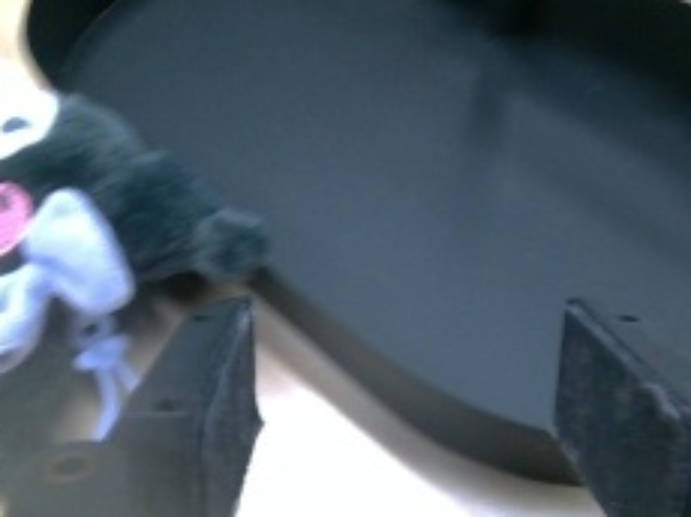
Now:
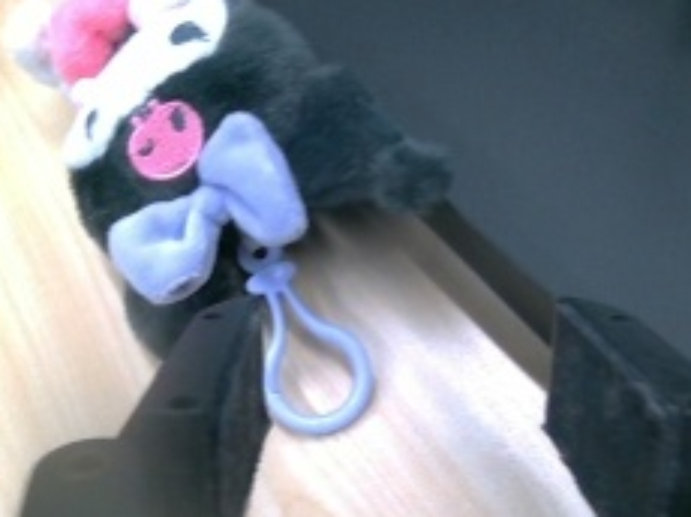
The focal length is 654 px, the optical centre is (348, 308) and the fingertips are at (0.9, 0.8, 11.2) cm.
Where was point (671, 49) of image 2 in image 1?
[460, 147]
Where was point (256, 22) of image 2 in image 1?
[85, 115]
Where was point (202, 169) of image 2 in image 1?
[27, 245]
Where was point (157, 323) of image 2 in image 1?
out of view
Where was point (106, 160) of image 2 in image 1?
out of view
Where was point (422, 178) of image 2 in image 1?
[238, 243]
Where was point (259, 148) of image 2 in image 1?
[85, 220]
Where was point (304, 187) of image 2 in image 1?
[131, 258]
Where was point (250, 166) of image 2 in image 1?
[75, 237]
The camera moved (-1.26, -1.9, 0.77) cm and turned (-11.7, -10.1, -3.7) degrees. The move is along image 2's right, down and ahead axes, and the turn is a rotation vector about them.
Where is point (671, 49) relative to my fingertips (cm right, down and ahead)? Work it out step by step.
Match in image 1: (460, 147)
Lens distortion: small
With the camera's turn undone = (460, 147) rotated by (11.7, 10.1, 3.7) degrees = (614, -5)
Disparity in x = 614 − 671 = -57 px
Pixels from centre = 614 − 348 = 266 px
Depth = (focal length × move right − pixels from centre × move ahead) ÷ disparity = (654 × (-1.26) − 266 × 0.77) ÷ (-57) = (-824.04 − 204.82) ÷ (-57) = -1028.86 ÷ (-57) = 18.1 cm
Right of the camera = (x − centre x) × depth ÷ focal length = (671 − 348) × 18.1 ÷ 654 = 8.9 cm
Down from the camera = (y − centre y) × depth ÷ focal length = (49 − 308) × 18.1 ÷ 654 = -7.2 cm
From the fingertips = (right, down, depth) − fingertips = (8.9, -7.2, 18.1) − (0.9, 0.8, 11.2) = (8.0, -8.0, 6.9) cm
Between the fingers? no
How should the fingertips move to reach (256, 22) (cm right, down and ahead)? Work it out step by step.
Match in image 1: (85, 115)
Lens distortion: small
With the camera's turn undone = (85, 115) rotated by (11.7, 10.1, 3.7) degrees = (212, -41)
Disparity in y = -41 − 22 = -63 px
Pixels from centre = -41 − 308 = -349 px
Depth = (focal length × move down − pixels from centre × move ahead) ÷ disparity = (654 × (-1.9) − (-349) × 0.77) ÷ (-63) = (-1242.6 − (-268.73)) ÷ (-63) = -973.87 ÷ (-63) = 15.5 cm
Right of the camera = (x − centre x) × depth ÷ focal length = (256 − 348) × 15.5 ÷ 654 = -2.2 cm
Down from the camera = (y − centre y) × depth ÷ focal length = (22 − 308) × 15.5 ÷ 654 = -6.8 cm
From the fingertips = (right, down, depth) − fingertips = (-2.2, -6.8, 15.5) − (0.9, 0.8, 11.2) = (-3.1, -7.6, 4.3) cm
Between the fingers? no
